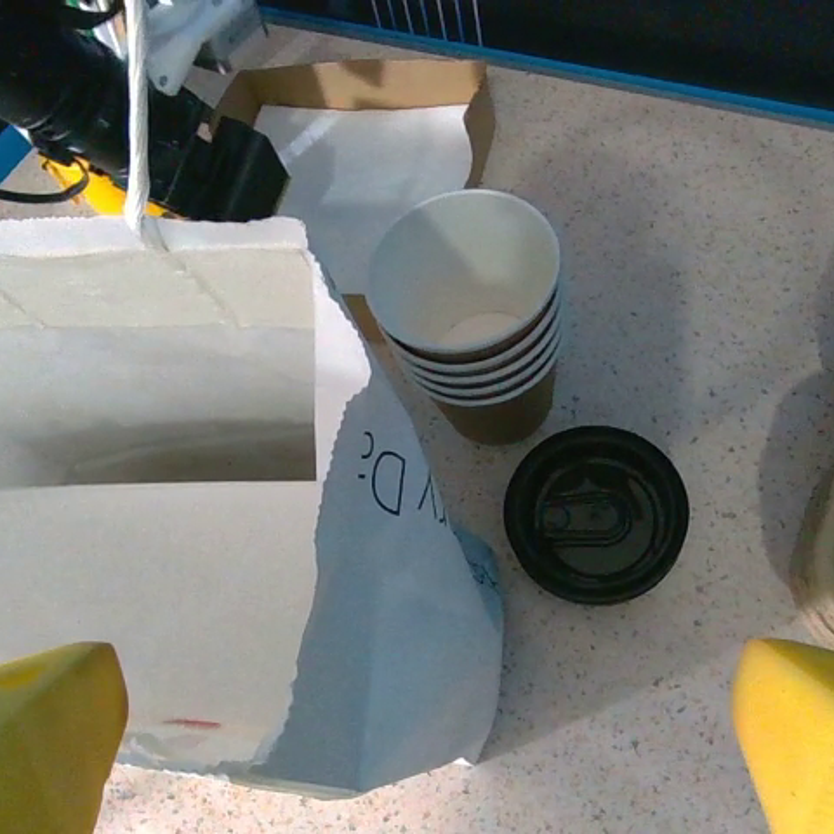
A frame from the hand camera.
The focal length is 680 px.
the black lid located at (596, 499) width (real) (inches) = 3
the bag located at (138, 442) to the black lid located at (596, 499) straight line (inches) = 9
